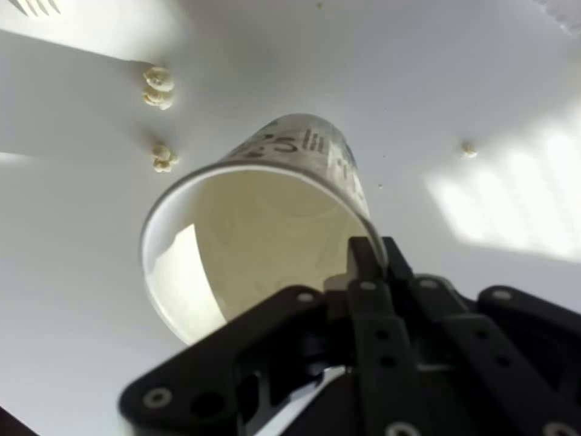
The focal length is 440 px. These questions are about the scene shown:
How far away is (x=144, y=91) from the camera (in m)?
0.257

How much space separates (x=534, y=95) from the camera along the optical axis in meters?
0.251

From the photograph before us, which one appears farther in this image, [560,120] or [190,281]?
[560,120]

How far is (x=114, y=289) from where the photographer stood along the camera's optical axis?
34.5cm

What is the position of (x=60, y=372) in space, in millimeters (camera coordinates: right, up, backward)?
(-206, -139, -398)

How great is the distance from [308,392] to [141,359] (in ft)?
0.992

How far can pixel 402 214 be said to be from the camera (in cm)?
29.4

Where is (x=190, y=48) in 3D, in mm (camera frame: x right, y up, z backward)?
(-56, 96, -252)

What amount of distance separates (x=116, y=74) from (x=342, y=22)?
13.4 cm

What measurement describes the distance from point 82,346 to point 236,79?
269 millimetres

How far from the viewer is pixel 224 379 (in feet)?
0.295

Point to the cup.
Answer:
[256,237]

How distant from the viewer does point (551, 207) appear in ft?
0.937

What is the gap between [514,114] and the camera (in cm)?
25.7

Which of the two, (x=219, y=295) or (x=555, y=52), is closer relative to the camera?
(x=219, y=295)

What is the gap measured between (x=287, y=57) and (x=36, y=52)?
14.7cm

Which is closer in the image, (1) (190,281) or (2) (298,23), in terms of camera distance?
(1) (190,281)

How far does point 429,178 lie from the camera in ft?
0.922
